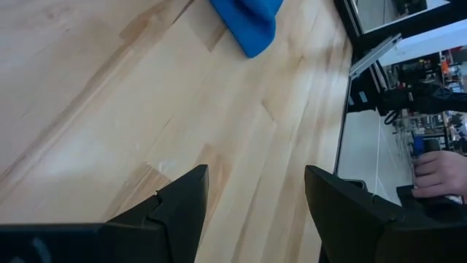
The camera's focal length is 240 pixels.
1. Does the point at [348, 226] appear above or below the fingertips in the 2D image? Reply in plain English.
The point at [348, 226] appears below the fingertips in the 2D image.
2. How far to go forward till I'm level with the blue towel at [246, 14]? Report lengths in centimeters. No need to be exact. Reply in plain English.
The blue towel at [246, 14]: 19 centimeters.
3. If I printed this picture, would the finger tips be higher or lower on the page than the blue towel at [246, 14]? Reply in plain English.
In the picture, the finger tips appear lower than the blue towel at [246, 14].
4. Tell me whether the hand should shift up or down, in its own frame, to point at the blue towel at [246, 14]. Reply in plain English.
Go up.
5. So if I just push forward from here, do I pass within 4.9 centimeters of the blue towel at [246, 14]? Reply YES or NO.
NO.
